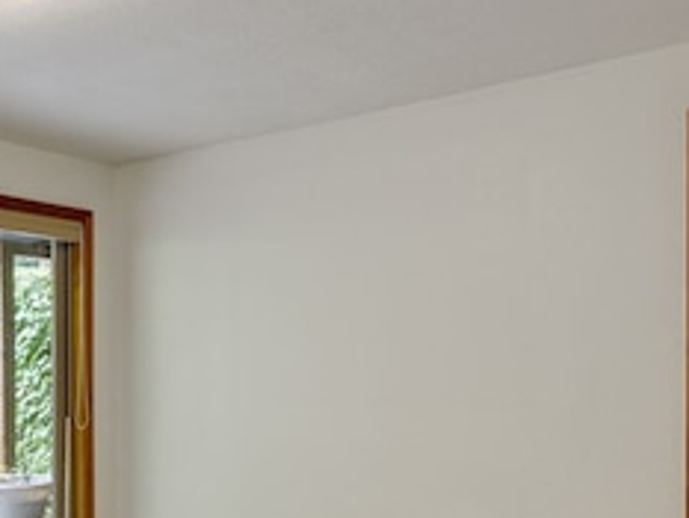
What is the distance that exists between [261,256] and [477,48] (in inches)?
61.2

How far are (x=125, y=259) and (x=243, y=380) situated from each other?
1177mm

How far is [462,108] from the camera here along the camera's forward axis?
14.0 feet

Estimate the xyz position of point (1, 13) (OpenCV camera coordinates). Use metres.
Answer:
(-1.20, -0.86, 2.99)

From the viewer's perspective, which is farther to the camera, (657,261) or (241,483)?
(241,483)

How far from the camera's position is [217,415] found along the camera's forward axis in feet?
15.6

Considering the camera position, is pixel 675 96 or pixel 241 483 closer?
pixel 675 96

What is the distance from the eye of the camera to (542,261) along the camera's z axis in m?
4.01

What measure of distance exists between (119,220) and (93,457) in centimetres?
147

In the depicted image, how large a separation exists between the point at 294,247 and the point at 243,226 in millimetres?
354

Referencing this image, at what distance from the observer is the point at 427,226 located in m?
4.28

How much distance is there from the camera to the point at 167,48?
3462 millimetres

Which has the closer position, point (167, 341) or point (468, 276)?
point (468, 276)

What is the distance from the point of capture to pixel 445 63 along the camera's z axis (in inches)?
152

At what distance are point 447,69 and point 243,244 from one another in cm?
143

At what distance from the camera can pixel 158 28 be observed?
325 cm

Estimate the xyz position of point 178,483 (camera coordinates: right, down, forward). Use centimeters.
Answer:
(-96, 130, 486)

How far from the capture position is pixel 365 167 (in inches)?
176

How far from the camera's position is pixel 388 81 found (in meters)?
4.05

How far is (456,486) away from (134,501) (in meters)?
2.05

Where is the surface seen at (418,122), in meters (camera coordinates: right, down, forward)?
(0.28, -0.60, 4.37)
